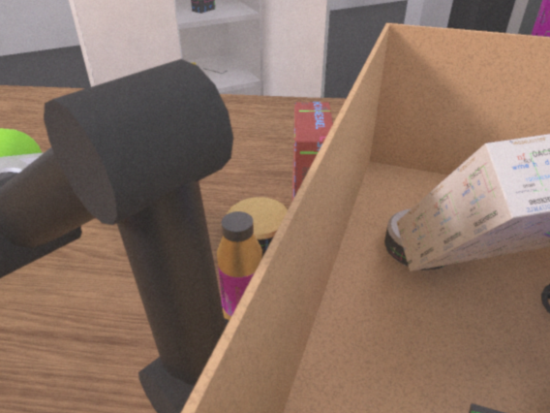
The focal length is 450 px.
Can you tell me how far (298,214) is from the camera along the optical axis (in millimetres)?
302

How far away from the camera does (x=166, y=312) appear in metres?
0.27

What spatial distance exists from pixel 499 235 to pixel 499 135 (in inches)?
12.81

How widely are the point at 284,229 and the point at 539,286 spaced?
1.319 feet

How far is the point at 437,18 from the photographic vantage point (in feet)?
7.25

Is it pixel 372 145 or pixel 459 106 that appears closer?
pixel 459 106

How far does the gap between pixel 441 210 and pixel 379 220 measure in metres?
0.20

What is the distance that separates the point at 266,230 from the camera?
1.839 feet

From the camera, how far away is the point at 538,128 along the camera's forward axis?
24.84 inches

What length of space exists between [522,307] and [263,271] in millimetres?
388

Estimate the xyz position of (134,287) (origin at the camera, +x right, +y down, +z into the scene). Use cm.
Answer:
(-16.6, 9.5, 53.2)

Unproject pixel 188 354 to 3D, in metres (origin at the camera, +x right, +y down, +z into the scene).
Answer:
(-0.055, 0.094, 0.287)

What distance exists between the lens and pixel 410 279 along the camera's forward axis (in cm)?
53.8

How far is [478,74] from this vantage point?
616mm

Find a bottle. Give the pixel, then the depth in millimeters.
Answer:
(236, 259), 430 millimeters

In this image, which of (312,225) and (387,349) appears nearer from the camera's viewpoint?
(312,225)

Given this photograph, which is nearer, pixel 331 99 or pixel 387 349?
pixel 387 349

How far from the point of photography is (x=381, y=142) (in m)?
0.72
